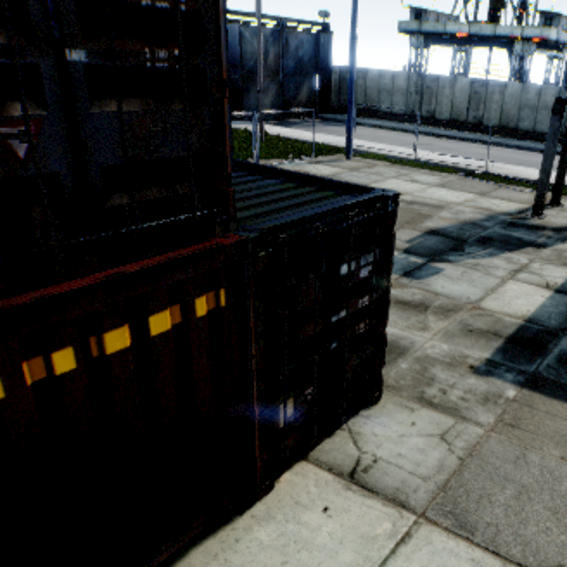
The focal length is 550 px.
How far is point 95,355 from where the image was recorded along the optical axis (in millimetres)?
4117

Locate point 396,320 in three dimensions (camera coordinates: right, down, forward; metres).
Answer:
(2.18, 0.72, 10.31)

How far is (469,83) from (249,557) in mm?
38590

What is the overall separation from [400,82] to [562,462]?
39032mm

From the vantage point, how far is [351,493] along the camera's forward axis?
6.08 meters

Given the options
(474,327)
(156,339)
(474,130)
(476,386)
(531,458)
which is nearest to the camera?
(156,339)

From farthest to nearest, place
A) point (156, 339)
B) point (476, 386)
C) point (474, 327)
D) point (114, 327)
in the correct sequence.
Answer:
point (474, 327), point (476, 386), point (156, 339), point (114, 327)

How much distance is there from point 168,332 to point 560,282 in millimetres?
10639

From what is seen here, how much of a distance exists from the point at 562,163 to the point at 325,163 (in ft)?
33.7

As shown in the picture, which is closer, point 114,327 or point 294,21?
point 114,327

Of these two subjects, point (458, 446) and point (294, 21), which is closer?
point (458, 446)

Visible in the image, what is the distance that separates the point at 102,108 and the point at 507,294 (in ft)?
31.8

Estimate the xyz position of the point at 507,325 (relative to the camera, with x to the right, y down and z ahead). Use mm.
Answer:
(4310, 805, 10064)

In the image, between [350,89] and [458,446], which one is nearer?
[458,446]

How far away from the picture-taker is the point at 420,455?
6639mm

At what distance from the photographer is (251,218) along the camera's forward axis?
596cm

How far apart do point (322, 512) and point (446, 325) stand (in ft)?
17.4

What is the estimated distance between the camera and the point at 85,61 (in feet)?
12.6

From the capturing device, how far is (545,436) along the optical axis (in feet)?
22.6

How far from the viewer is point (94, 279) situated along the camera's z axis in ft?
13.1

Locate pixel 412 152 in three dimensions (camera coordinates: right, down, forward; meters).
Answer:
(6.84, -6.74, 28.99)

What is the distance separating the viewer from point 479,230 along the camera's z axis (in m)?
16.0

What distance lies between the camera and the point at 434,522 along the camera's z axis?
5587 mm
